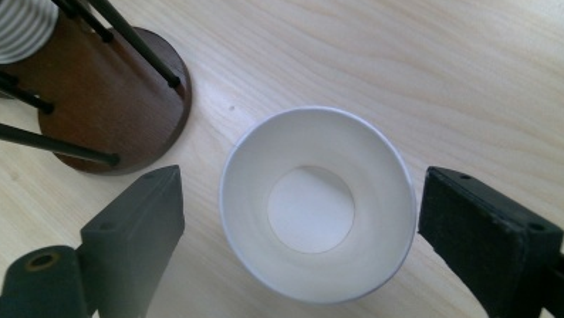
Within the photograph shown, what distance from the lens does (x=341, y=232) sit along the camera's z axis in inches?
7.34

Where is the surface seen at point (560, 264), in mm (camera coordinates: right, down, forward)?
(58, 22, 65)

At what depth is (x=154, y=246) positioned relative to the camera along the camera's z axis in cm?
7.7

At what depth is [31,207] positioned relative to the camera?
20.5 cm

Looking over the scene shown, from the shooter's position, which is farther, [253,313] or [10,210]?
[10,210]

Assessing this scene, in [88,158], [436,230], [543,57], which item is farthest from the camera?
[543,57]

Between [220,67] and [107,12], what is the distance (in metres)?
0.093

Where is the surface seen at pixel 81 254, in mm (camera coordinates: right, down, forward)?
(-43, 21, 64)

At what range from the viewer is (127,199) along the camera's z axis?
0.077 metres

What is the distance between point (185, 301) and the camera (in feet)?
0.605

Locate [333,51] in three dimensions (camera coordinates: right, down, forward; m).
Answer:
(0.035, -0.073, 0.213)

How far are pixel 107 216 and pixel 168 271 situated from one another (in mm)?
137

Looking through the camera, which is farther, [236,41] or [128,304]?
[236,41]

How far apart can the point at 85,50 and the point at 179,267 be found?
16.5cm

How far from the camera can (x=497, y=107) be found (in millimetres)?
197

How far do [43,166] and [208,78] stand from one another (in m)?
0.131

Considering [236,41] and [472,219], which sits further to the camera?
[236,41]

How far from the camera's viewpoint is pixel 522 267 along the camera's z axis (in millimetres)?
65

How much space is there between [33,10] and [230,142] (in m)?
0.161

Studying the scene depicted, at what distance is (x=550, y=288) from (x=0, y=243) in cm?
28.2

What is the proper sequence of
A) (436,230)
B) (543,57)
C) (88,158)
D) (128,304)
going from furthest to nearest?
(543,57), (88,158), (436,230), (128,304)

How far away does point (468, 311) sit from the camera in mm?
173

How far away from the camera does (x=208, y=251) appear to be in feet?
0.624
